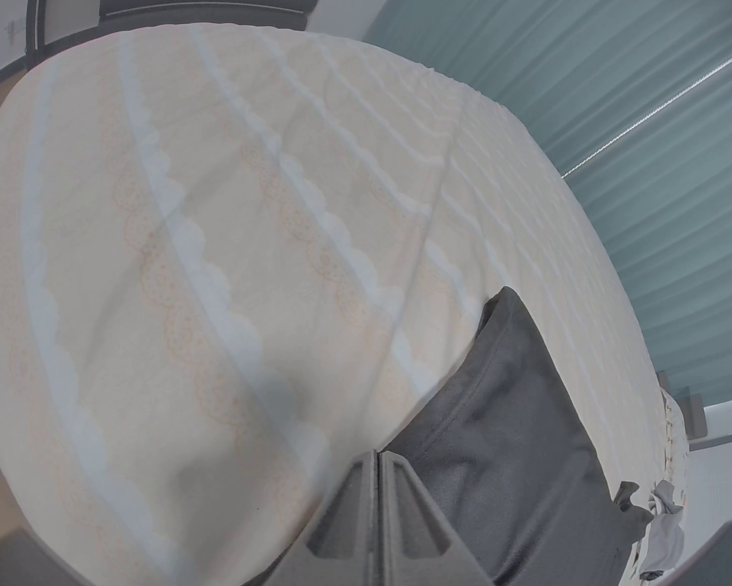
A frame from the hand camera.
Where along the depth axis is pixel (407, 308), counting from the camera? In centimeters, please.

Around 15.7 centimeters

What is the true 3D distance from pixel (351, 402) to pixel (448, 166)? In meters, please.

Around 0.268 meters

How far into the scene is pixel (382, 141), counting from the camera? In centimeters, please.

Around 23.0 centimeters

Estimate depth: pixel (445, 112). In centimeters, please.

Around 37.3 centimeters

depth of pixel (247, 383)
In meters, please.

Around 0.099 meters

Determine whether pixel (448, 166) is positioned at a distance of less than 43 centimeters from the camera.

Yes

